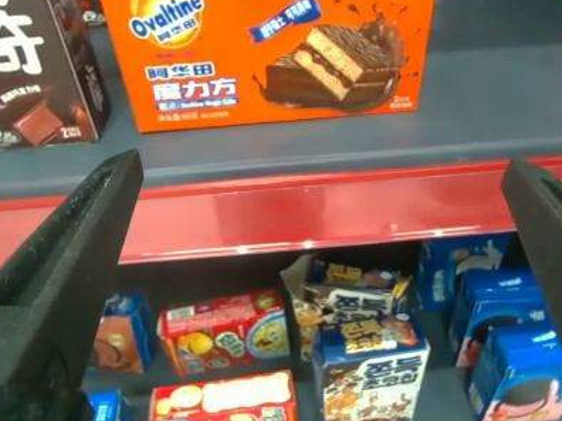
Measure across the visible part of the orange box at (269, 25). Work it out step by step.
Actual size: about 17.2 cm
Opposite edges: (113, 38), (430, 13)
Size in pixels = sqrt((430 - 113)^2 + (38 - 13)^2) = 318 px
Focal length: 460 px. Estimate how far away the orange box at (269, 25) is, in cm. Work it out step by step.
Depth = focal length * actual size / size in pixels = 460 * 17.2 / 318 = 24.9 cm
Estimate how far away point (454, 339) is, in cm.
60.4
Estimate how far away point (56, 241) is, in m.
0.092
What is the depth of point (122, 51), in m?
0.254
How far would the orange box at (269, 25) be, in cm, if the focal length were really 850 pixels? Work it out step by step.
Depth = focal length * actual size / size in pixels = 850 * 17.2 / 318 = 46.0 cm
